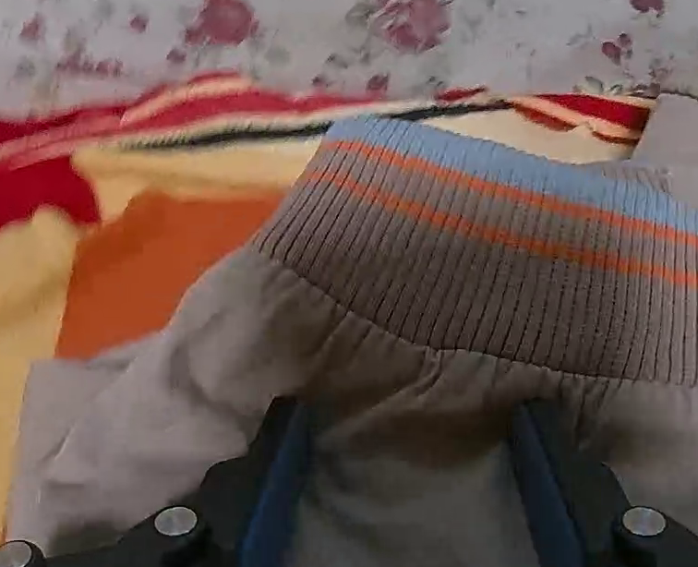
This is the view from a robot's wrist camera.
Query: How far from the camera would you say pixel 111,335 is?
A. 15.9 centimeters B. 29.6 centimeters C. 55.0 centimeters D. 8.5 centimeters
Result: A
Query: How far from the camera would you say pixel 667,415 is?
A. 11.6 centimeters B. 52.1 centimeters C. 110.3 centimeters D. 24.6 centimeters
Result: A
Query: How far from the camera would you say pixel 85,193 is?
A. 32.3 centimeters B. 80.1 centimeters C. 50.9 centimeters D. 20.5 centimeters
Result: D
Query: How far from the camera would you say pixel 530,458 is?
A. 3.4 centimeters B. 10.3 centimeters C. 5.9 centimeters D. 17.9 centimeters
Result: B
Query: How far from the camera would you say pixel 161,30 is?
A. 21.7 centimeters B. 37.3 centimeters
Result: A
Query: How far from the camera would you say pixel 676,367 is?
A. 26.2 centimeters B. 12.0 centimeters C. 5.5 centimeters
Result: B
